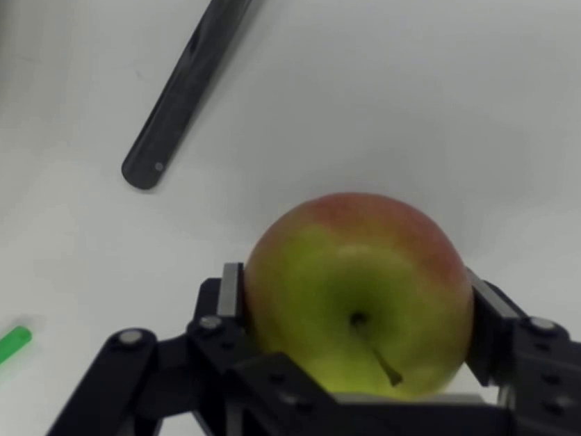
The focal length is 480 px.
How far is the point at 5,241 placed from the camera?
0.189 metres

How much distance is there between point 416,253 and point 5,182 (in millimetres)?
162

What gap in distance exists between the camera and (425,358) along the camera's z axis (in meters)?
0.133

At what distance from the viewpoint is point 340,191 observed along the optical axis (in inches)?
7.16

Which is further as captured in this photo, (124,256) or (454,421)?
(124,256)

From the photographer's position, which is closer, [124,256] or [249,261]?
[249,261]

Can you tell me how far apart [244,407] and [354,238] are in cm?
6.0

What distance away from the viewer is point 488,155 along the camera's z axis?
0.179 m

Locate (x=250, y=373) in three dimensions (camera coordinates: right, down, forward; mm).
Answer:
(-8, 31, 94)

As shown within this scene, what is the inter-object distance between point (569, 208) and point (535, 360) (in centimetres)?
9.6

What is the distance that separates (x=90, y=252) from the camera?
7.40 inches

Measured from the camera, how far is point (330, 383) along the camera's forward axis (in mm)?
132

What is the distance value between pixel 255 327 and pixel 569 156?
12.7 centimetres

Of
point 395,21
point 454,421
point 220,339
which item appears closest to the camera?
point 454,421

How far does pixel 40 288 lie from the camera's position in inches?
7.50

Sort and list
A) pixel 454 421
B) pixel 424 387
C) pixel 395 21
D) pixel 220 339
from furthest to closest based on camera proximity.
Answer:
pixel 395 21 > pixel 424 387 > pixel 220 339 > pixel 454 421

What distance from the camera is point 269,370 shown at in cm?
9.5

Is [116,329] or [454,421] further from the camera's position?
[116,329]

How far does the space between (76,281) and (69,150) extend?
0.054 meters

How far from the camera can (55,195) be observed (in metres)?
0.186

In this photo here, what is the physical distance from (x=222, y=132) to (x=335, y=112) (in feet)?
0.140

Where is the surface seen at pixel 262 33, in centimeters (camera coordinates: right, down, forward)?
(-1.1, -6.8, 17.7)

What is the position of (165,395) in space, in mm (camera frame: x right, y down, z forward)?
(-30, 42, 110)
